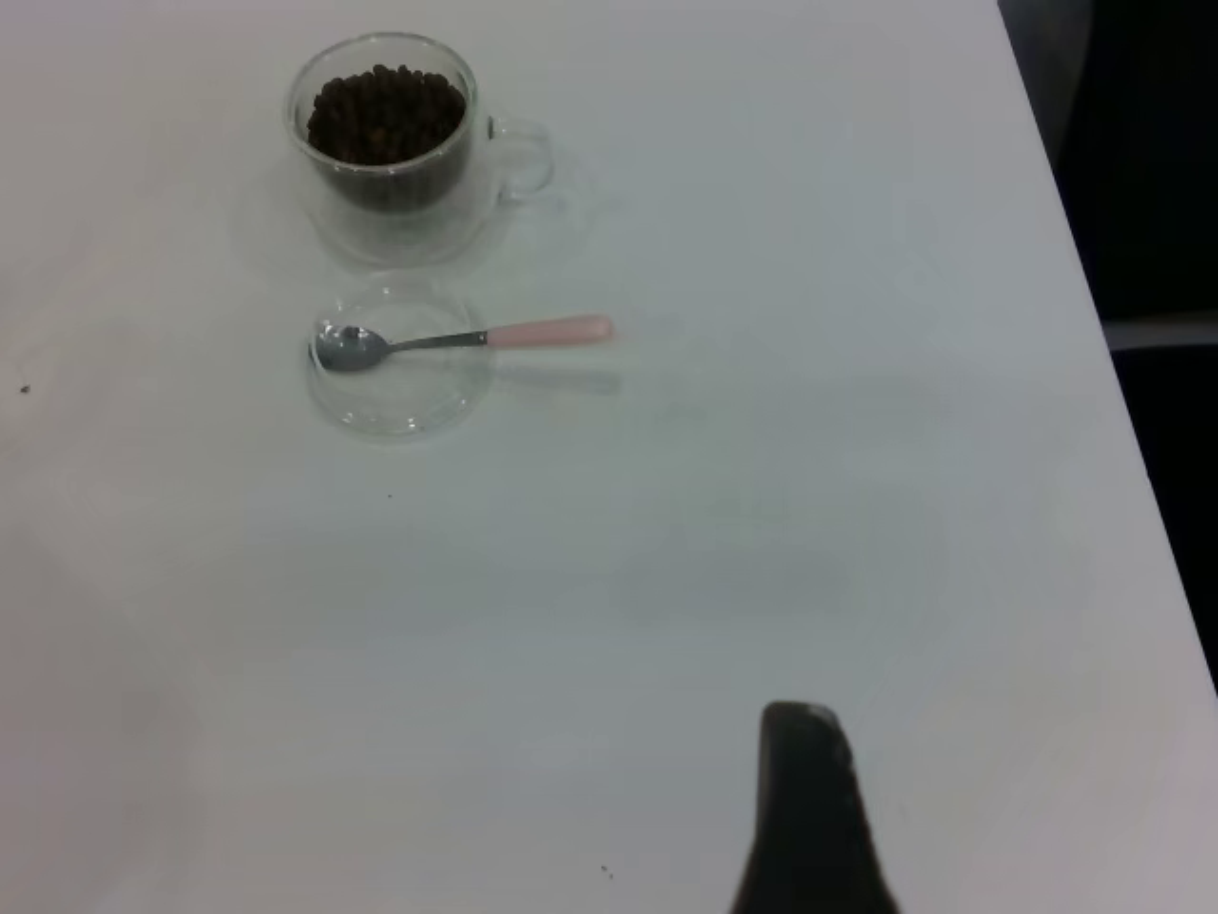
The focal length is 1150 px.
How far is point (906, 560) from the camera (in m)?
0.50
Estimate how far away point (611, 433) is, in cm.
53.1
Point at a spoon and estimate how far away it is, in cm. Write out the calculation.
Pixel: (345, 347)
Opposite edges: (314, 350), (609, 337)
Size in pixels = sqrt((609 - 314)^2 + (350 - 337)^2) = 295 px
Actual size ≈ 14.0 cm
Depth = focal length * actual size / size in pixels = 1150 * 14.0 / 295 = 54.6 cm
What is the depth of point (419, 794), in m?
0.45
